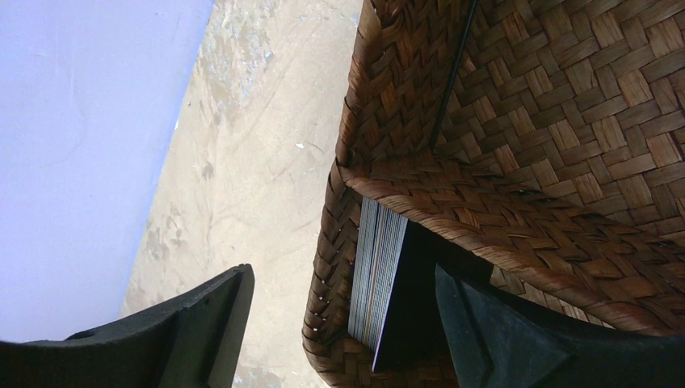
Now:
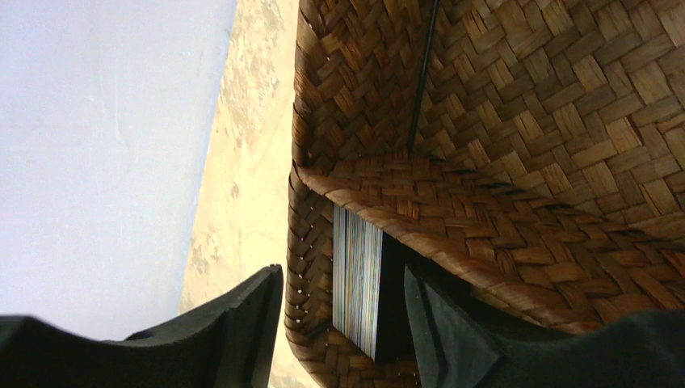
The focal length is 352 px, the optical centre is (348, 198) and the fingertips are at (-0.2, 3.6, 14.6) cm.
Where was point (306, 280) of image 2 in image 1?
[329, 286]
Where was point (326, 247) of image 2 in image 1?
[350, 251]
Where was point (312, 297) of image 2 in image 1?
[331, 304]
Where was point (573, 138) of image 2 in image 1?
[611, 150]
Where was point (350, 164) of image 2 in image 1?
[385, 165]
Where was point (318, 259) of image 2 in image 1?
[341, 264]
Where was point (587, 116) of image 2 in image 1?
[628, 130]
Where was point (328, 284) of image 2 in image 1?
[346, 289]
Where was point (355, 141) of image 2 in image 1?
[387, 141]
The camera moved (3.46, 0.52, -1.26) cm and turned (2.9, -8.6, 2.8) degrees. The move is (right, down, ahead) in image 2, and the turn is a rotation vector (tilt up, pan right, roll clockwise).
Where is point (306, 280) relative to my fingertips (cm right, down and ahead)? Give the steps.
Same point in image 1: (329, 286)
Lens distortion: small
With the camera's turn undone = (329, 286) rotated by (-2.9, 8.6, -2.8) degrees = (387, 305)
Parallax in x = 387 - 306 = 81 px
Pixels from centre = 387 - 348 = 39 px
Depth = (focal length * move right - pixels from centre * move ahead) / parallax = (352 * 3.46 - 39 * (-1.26)) / 81 = (1217.92 - (-49.14)) / 81 = 1267.06 / 81 = 15.6 cm
Right of the camera = (x - centre x) * depth / focal length = (306 - 348) * 15.6 / 352 = -1.9 cm
Down from the camera = (y - centre y) * depth / focal length = (280 - 198) * 15.6 / 352 = 3.6 cm
Offset = (right, down, depth) - fingertips = (-1.9, 3.6, 15.6) - (-0.2, 3.6, 14.6) = (-1.7, 0.0, 1.0) cm
Between the fingers? maybe
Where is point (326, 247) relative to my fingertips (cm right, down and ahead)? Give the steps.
Same point in image 1: (350, 251)
Lens distortion: small
With the camera's turn undone = (350, 251) rotated by (-2.9, 8.6, -2.8) degrees = (407, 269)
Parallax in x = 407 - 326 = 81 px
Pixels from centre = 407 - 348 = 59 px
Depth = (focal length * move right - pixels from centre * move ahead) / parallax = (352 * 3.46 - 59 * (-1.26)) / 81 = (1217.92 - (-74.34)) / 81 = 1292.26 / 81 = 16.0 cm
Right of the camera = (x - centre x) * depth / focal length = (326 - 348) * 16.0 / 352 = -1.0 cm
Down from the camera = (y - centre y) * depth / focal length = (247 - 198) * 16.0 / 352 = 2.2 cm
Offset = (right, down, depth) - fingertips = (-1.0, 2.2, 16.0) - (-0.2, 3.6, 14.6) = (-0.8, -1.4, 1.4) cm
Between the fingers? no
